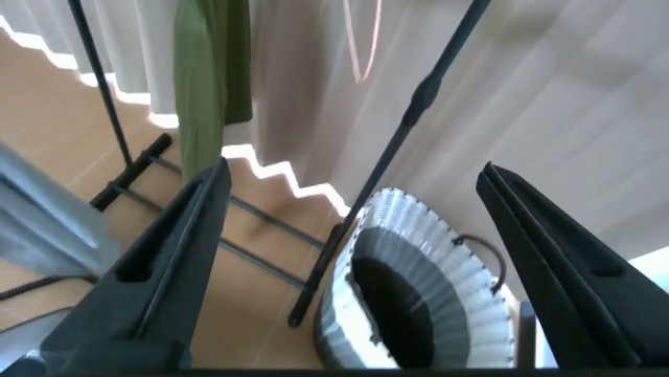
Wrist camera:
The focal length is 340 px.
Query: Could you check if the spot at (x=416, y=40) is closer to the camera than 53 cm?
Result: No.
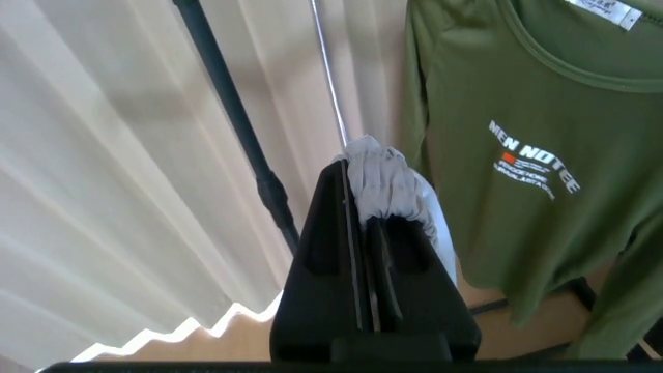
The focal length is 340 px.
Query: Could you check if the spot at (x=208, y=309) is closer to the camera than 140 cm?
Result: Yes.
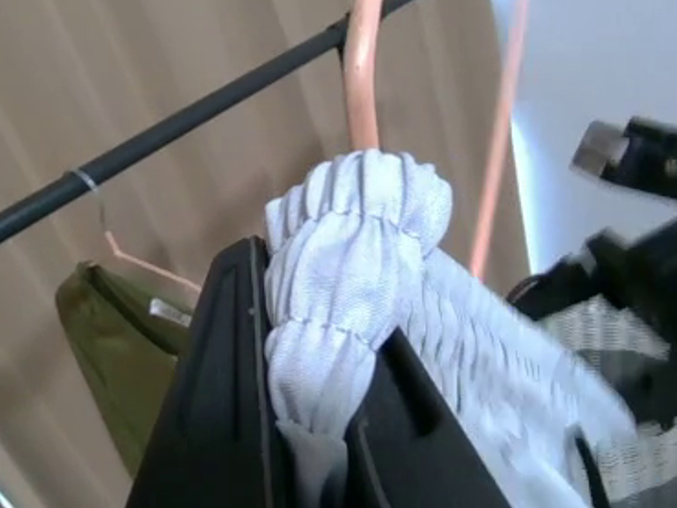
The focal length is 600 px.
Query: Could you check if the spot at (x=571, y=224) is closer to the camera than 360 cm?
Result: Yes.
